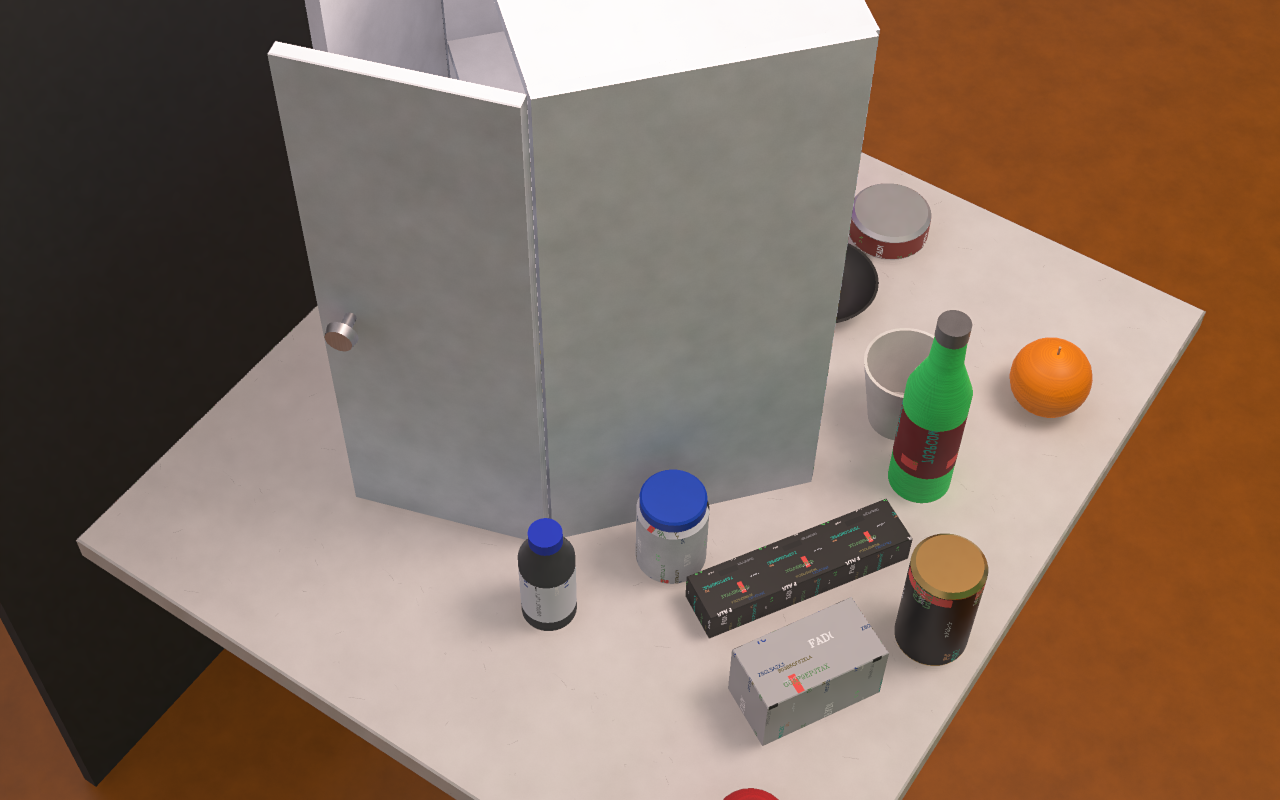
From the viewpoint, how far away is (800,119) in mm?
1346

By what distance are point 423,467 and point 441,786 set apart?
11.19 inches

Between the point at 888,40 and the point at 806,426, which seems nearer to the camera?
the point at 806,426

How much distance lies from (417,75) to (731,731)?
64.5cm

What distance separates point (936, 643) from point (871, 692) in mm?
72

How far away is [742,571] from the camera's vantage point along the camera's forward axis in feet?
5.383

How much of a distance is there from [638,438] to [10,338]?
648 mm

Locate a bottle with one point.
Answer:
(547, 576)

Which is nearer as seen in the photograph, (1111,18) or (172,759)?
(172,759)

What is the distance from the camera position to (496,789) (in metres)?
1.548

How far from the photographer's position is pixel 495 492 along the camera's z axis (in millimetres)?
1648

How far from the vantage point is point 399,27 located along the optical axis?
5.243 feet

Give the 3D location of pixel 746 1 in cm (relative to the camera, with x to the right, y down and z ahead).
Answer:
(7.7, -28.9, 132.2)

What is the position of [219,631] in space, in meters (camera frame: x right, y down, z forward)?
(-0.378, 0.208, 1.639)

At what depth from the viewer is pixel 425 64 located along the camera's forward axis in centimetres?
167.7

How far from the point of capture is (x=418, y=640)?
1634 mm

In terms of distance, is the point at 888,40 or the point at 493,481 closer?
the point at 493,481

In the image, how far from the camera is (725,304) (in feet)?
4.903
